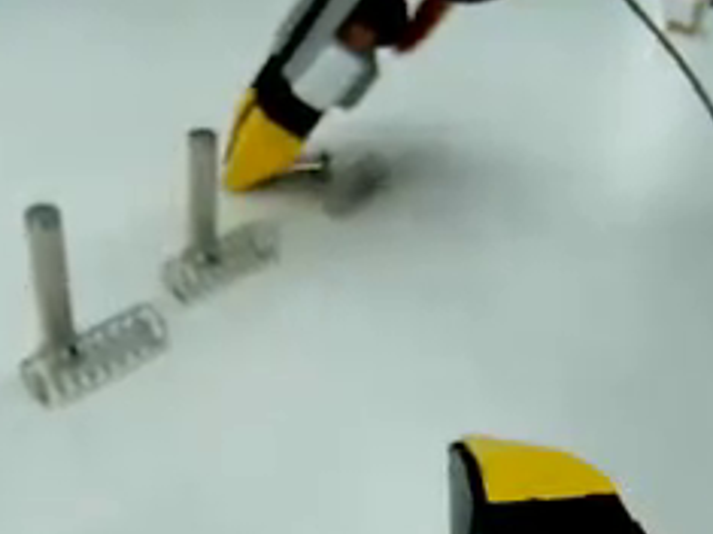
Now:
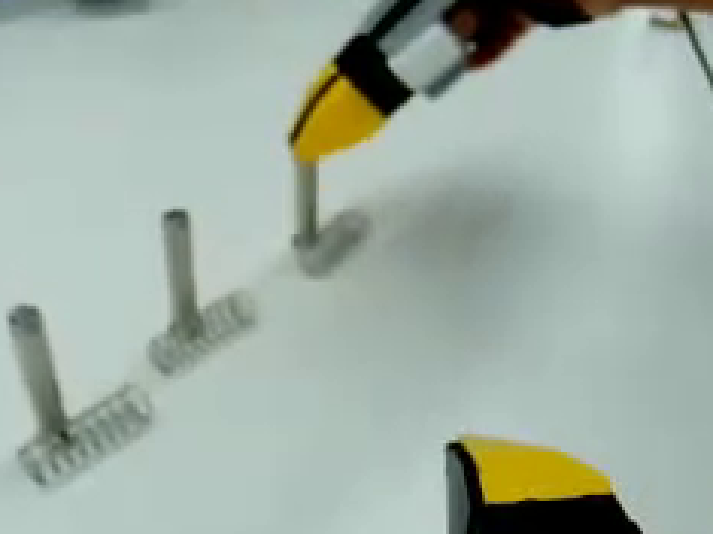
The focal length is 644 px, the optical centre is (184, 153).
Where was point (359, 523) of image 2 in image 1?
[381, 460]
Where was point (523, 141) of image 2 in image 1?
[541, 115]
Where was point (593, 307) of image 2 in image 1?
[612, 271]
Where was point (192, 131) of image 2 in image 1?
[209, 80]
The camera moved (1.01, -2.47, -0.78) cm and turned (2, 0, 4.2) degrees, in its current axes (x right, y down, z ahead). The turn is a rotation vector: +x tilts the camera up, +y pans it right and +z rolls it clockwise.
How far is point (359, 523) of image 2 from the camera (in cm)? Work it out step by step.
Match in image 1: (381, 460)
Lens distortion: too large to triangulate
Estimated depth ≈ 17.6 cm
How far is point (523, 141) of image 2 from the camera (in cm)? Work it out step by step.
Match in image 1: (541, 115)
Lens distortion: too large to triangulate
Estimated depth ≈ 45.2 cm
